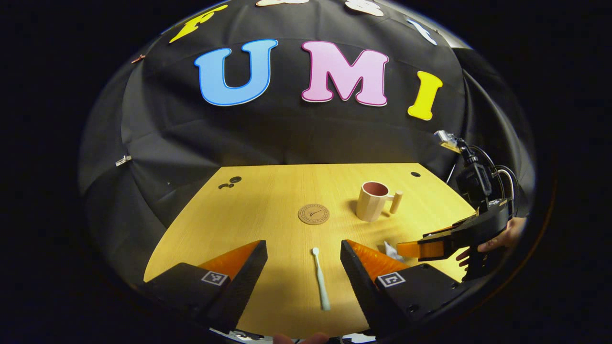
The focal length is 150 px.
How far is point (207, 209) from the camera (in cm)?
42.1
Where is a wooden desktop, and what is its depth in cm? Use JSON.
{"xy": [267, 209], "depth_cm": 44.0}
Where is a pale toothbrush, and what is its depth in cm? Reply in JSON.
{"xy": [321, 277], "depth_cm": 23.6}
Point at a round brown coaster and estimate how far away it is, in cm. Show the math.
Position in the image: (313, 214)
Edge pixels: (298, 214), (329, 214)
Apparent span = 329 - 298 = 31 px
Actual span ~ 9.0 cm
Depth = focal length * actual span / apparent span = 150 * 9.0 / 31 = 43.5 cm
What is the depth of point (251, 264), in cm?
9.5
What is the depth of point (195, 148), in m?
0.573
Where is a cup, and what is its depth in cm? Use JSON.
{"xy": [373, 200], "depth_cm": 34.6}
